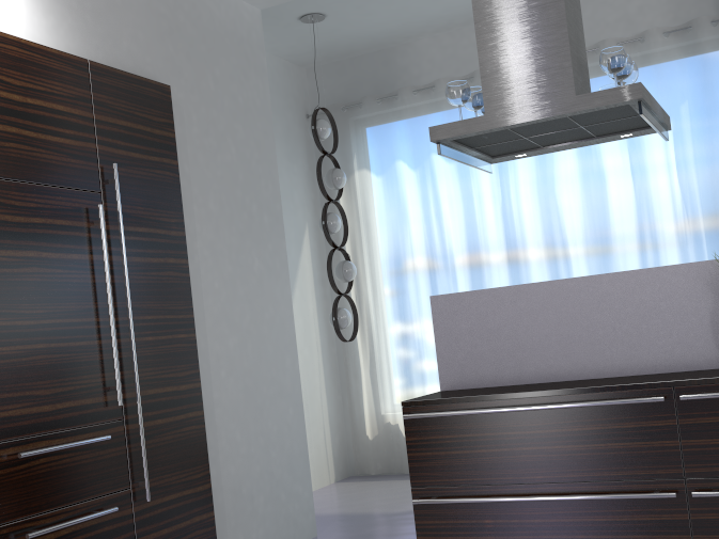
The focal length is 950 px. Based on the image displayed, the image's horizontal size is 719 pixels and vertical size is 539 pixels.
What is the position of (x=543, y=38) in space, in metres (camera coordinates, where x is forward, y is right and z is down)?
(4.30, 0.82, -1.03)

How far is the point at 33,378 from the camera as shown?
366cm

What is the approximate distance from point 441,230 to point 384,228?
19.1 inches

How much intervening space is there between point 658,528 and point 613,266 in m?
3.70

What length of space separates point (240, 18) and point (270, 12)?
120 centimetres

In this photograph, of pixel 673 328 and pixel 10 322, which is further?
pixel 673 328

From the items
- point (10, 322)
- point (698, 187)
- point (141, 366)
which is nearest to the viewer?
point (10, 322)

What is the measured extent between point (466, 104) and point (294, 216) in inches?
123

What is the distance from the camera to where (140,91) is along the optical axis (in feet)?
14.9

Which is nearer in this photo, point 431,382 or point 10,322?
point 10,322

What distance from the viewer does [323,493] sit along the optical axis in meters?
7.17

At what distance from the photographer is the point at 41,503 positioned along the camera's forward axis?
3.60 metres

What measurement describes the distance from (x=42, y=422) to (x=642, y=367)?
2467 mm

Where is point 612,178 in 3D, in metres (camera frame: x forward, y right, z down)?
(7.02, 1.86, -0.67)

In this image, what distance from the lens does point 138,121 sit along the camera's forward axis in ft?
14.7

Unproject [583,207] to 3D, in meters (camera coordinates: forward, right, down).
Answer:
(7.04, 1.66, -0.46)

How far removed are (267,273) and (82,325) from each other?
1.67 m

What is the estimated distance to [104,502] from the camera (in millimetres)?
3914

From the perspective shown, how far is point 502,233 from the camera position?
7304mm

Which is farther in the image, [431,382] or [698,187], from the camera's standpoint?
[431,382]

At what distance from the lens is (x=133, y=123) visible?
4.44 m

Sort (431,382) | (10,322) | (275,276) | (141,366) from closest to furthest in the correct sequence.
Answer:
(10,322), (141,366), (275,276), (431,382)

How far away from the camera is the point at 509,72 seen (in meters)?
4.36
